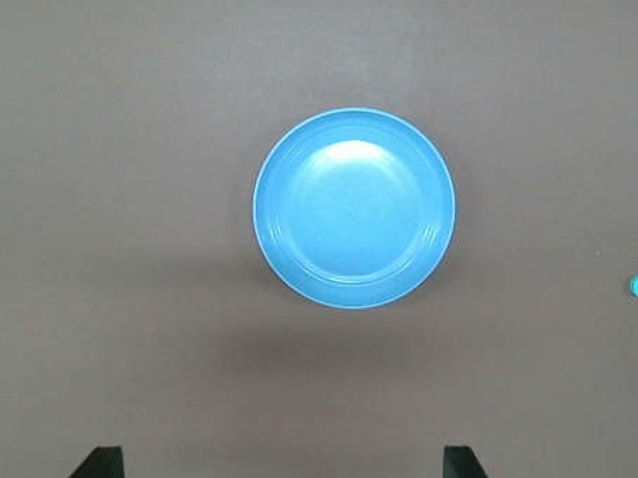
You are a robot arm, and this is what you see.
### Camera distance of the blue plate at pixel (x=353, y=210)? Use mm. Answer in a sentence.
The depth is 550 mm.

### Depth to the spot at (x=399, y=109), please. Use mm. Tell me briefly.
About 540 mm.

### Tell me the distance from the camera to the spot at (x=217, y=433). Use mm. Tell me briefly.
Depth: 596 mm.

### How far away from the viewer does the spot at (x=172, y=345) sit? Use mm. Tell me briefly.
580 mm.

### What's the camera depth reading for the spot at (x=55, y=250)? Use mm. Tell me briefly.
Roughly 564 mm.

